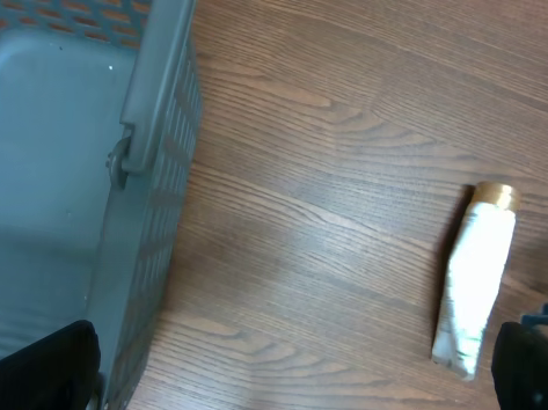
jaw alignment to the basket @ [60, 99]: Left 24.9cm; up 0.2cm
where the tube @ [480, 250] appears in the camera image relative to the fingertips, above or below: Above
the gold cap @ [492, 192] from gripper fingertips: 40.6cm
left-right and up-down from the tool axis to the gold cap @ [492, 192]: Right 23.0cm; down 9.8cm
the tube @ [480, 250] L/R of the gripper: Right
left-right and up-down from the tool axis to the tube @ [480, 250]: Right 20.8cm; down 14.8cm
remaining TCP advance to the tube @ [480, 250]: 27.7cm
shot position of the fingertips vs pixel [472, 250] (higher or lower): Lower
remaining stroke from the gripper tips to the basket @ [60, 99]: 34.5cm
